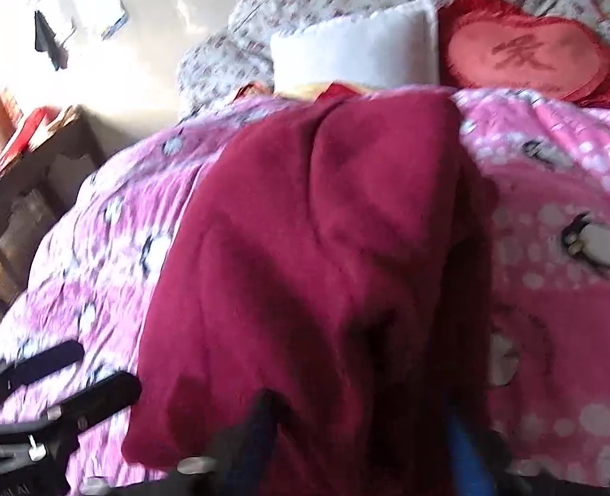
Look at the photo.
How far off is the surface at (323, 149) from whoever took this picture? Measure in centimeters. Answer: 17.1 cm
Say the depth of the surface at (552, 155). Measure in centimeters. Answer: 25.3 cm
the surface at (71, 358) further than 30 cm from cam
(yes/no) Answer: no
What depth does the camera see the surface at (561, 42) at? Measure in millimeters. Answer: 486 mm
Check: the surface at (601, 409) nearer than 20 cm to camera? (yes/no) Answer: yes
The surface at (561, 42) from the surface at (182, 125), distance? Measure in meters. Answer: 0.709 m
